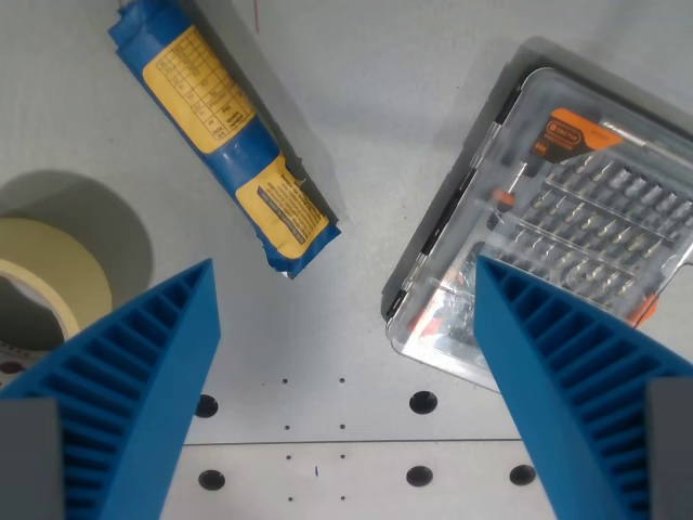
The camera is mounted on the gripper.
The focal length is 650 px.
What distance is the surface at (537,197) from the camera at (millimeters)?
344 mm
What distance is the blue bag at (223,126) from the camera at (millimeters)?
314 mm
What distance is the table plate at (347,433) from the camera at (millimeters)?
430 mm
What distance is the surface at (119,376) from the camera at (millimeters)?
109 mm
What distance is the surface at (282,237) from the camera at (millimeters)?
341 mm
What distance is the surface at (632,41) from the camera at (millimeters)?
329 mm
